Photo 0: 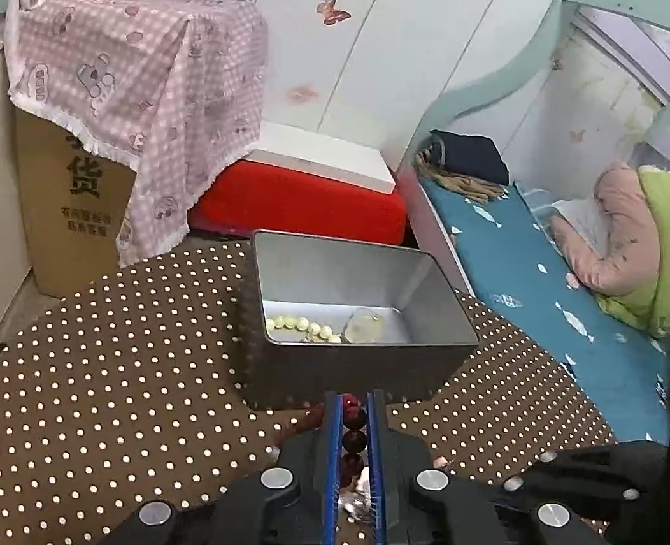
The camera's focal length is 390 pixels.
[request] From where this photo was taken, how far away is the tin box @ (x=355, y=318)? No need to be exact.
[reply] Approximately 32 centimetres
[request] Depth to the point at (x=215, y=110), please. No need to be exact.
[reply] Approximately 94 centimetres
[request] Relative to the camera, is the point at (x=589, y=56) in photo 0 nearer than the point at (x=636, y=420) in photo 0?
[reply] Nope
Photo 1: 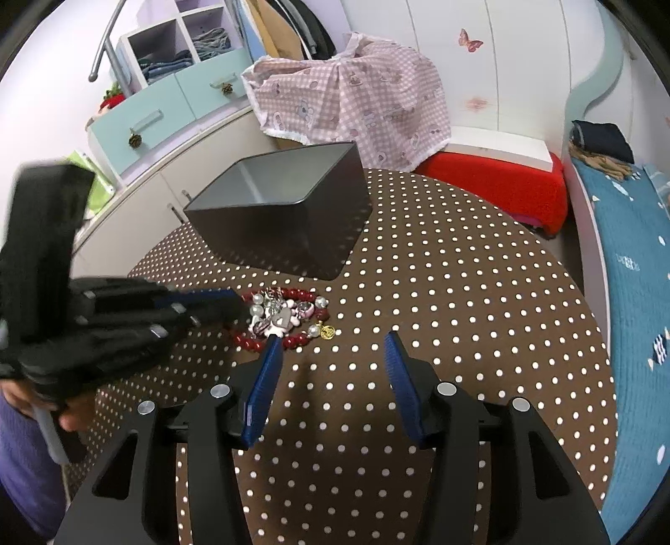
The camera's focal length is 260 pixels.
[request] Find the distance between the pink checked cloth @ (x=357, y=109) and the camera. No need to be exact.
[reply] Approximately 67 centimetres
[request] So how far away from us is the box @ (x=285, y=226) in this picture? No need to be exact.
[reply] Approximately 17 centimetres
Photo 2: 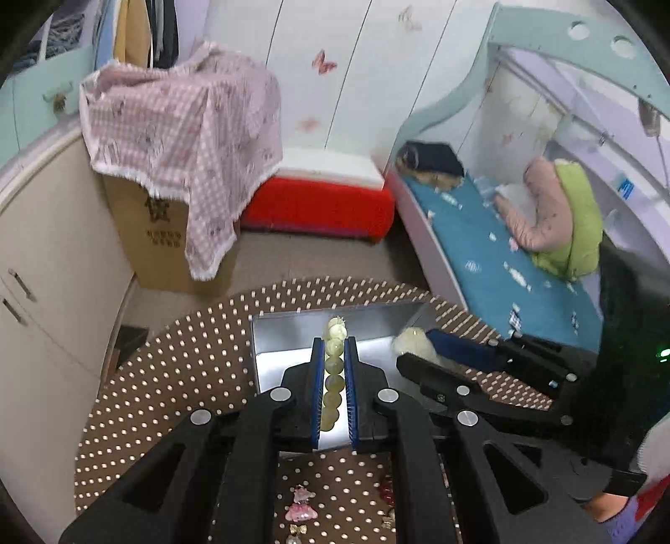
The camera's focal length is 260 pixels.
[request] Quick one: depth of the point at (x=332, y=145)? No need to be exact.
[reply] Approximately 133 centimetres
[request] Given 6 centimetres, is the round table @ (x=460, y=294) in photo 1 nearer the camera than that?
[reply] Nope
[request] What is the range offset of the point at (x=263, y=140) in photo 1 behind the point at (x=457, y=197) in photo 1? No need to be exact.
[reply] Approximately 75 centimetres
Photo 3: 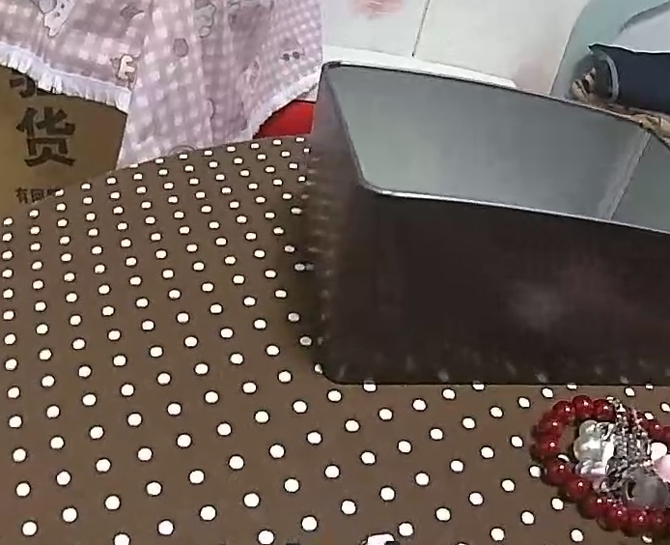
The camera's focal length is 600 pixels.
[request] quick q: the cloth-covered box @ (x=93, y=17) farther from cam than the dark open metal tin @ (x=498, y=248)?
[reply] Yep
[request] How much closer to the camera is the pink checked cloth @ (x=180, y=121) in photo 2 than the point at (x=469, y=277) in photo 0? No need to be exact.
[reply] 59 centimetres
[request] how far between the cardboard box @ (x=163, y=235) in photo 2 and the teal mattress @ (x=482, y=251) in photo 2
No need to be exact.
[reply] Approximately 125 centimetres
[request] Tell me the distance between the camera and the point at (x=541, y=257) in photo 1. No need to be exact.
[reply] Approximately 15 centimetres
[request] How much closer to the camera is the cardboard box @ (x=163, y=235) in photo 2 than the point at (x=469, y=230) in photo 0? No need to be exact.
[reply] 45 centimetres
